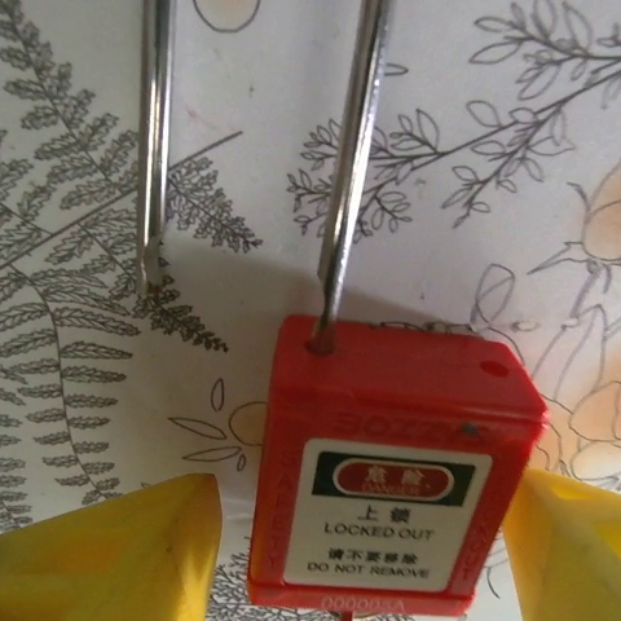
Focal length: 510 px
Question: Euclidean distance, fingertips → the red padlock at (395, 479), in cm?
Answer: 2.4cm.

